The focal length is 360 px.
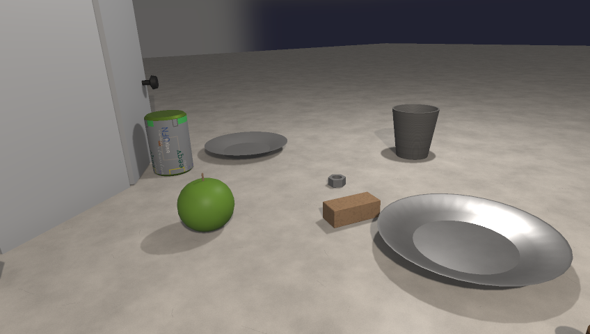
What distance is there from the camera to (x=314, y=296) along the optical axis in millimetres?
355

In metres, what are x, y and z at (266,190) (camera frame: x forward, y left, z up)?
(0.598, 0.047, -0.038)

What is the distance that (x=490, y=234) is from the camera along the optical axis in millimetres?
444

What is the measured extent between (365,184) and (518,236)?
23.7 centimetres

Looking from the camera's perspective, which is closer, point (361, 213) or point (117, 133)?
point (361, 213)

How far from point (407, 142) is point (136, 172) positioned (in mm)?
503

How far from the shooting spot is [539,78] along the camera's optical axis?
1.687m

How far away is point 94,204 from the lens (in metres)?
0.564

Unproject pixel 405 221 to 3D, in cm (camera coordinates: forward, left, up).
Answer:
(46.7, -14.2, -7.0)

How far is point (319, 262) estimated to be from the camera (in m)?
0.407

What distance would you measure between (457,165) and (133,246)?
556 millimetres

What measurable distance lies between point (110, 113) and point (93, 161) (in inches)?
3.12

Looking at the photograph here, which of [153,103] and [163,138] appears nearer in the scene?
[163,138]

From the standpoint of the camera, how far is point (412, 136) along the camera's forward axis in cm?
69.1

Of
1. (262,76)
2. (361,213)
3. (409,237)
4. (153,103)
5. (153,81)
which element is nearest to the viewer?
(409,237)

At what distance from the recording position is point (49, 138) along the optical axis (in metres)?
0.485

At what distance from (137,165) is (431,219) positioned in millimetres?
500

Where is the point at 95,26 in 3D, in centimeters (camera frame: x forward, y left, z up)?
(53.6, 29.3, 20.7)

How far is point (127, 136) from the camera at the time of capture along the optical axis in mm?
615

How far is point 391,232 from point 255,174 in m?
0.307

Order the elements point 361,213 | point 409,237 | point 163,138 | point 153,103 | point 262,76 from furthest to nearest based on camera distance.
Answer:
point 262,76
point 153,103
point 163,138
point 361,213
point 409,237

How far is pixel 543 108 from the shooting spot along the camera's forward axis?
1107mm
